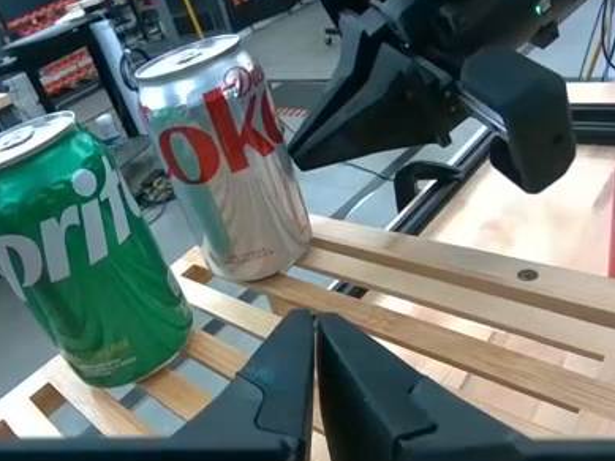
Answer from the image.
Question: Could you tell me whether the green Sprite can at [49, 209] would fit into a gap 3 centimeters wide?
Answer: No.

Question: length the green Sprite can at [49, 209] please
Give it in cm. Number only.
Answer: 12.4

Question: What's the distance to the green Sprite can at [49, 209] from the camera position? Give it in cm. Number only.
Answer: 19.4

